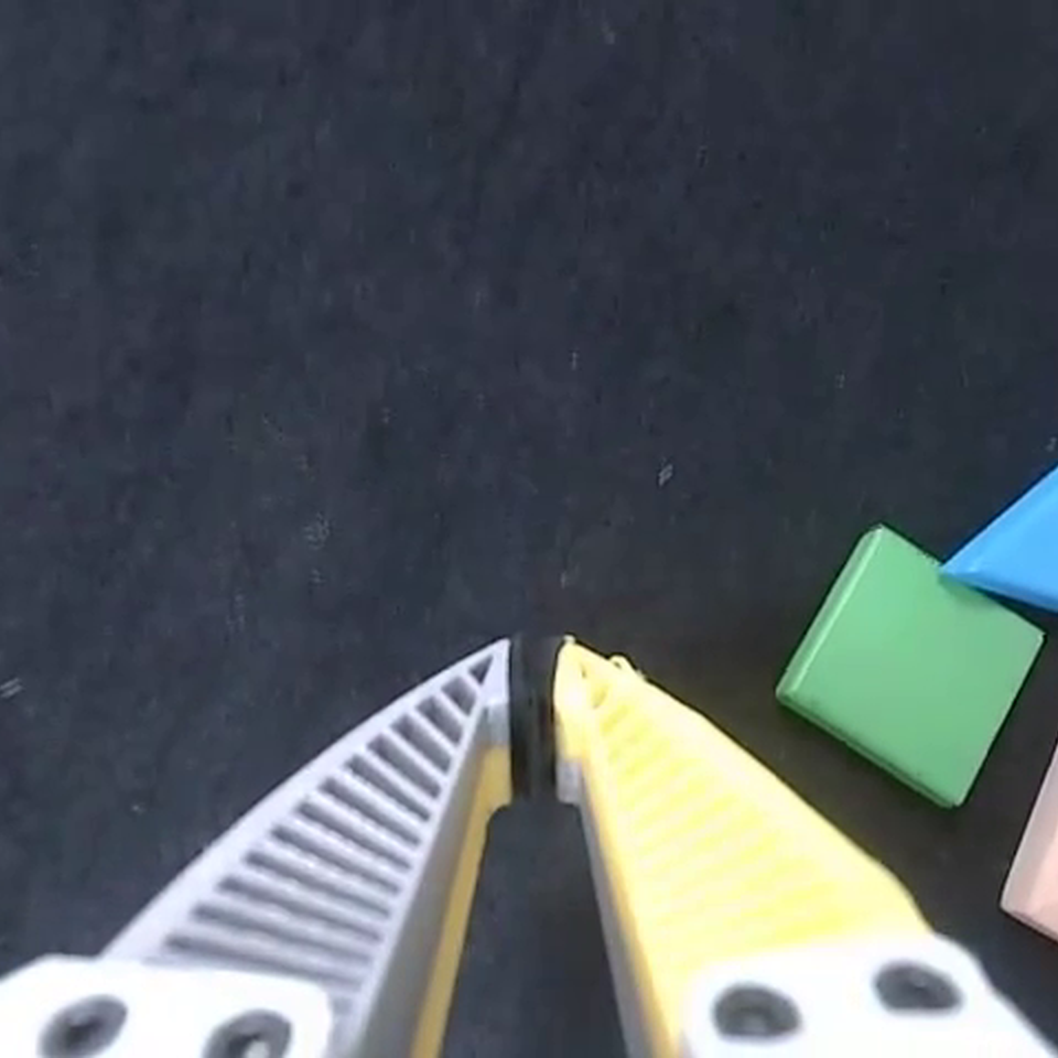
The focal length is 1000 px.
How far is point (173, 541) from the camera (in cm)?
17.1
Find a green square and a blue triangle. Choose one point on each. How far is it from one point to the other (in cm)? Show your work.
Green square: pixel (911, 666), depth ≈ 16.9 cm
Blue triangle: pixel (1043, 556), depth ≈ 18.0 cm
Offset across the image ≈ 3.3 cm
Depth offset = 18.0 - 16.9 = 1.1 cm
Straight-line distance = √(offset across the image² + depth offset²) = √(3.3² + 1.1²) = 3.5 cm
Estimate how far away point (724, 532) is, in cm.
18.2
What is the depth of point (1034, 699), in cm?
18.1
